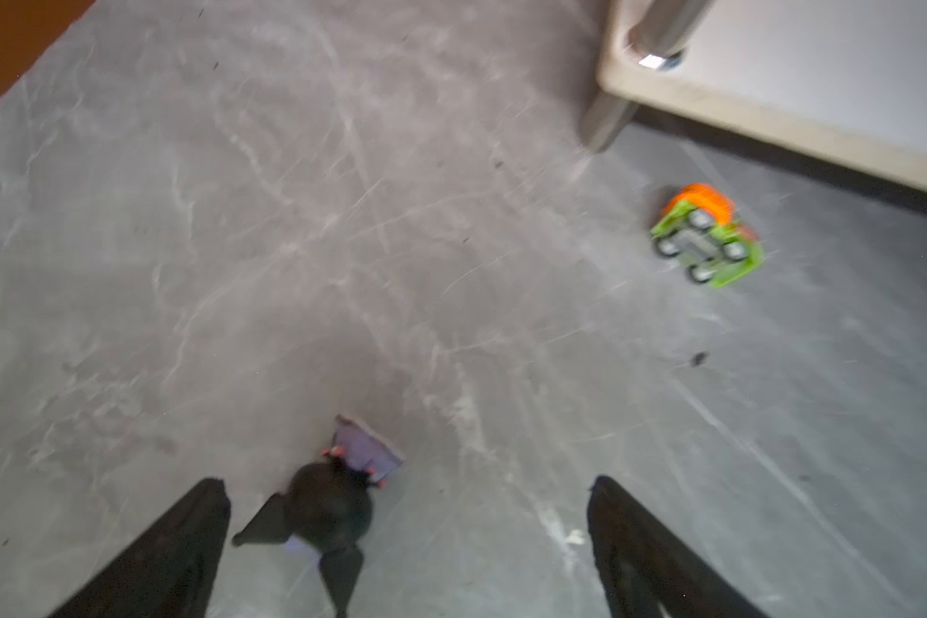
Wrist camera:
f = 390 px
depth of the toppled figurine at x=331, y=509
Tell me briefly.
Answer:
About 15.1 centimeters.
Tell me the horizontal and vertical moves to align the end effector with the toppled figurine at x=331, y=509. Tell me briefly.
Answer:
That's 2.8 centimeters to the left and 5.5 centimeters down.
